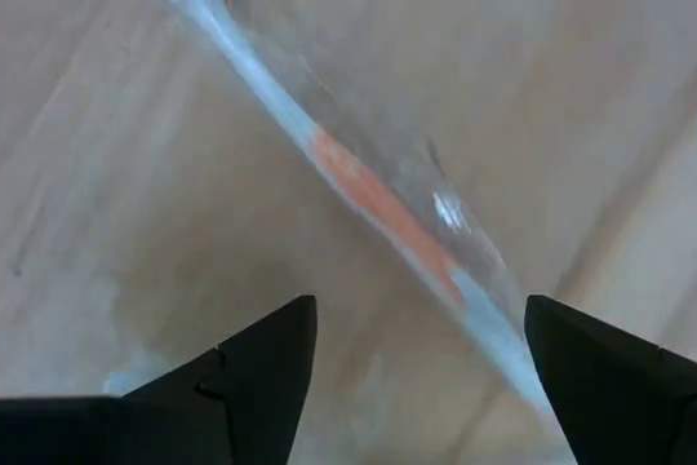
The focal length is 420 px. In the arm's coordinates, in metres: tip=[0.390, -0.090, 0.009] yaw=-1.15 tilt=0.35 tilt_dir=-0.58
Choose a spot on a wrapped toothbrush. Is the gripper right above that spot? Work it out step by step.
Wrapped toothbrush: pixel (386, 213)
Spot straight below the gripper: (402, 294)
Error right in the image ≈ -0.005 m
Error up in the image ≈ 0.024 m
Image right, in the arm's axes = (cos(yaw), sin(yaw)) = (cos(-1.15), sin(-1.15)) = (0.408, -0.913)
Image up, in the arm's axes = (-sin(yaw), cos(yaw)) = (0.913, 0.408)
Move = error right × image right + error up × image up = -0.005 × (0.408, -0.913) + 0.024 × (0.913, 0.408) = (0.020, 0.014) m
New position = tip + move = (0.390, -0.090) + (0.020, 0.014) = (0.410, -0.076) m
Length of the move = √(0.020² + 0.014²) = 0.024 m
Lined up (within 0.02 m)? 0.024 ≥ 0.02, so no
